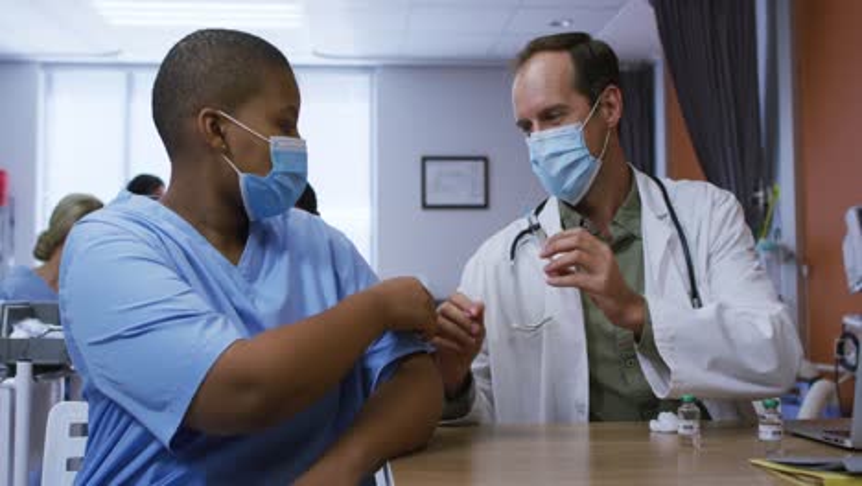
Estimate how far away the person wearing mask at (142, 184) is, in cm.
355.1
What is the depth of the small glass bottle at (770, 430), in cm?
125.2
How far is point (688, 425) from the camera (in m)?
1.279
